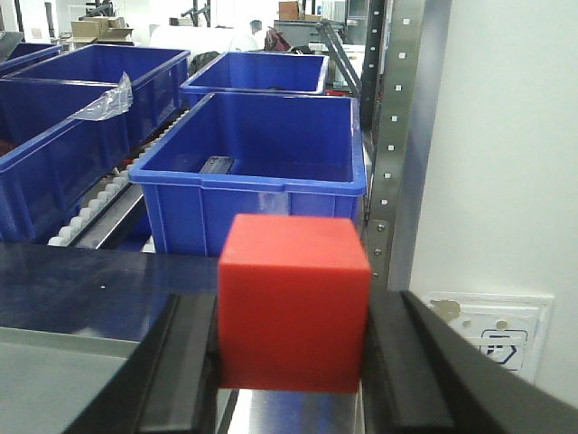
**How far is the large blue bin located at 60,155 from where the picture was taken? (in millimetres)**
819mm

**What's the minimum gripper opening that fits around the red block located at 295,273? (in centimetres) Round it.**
3cm

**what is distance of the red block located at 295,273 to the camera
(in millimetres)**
93mm

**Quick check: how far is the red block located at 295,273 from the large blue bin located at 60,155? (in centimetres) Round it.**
84cm

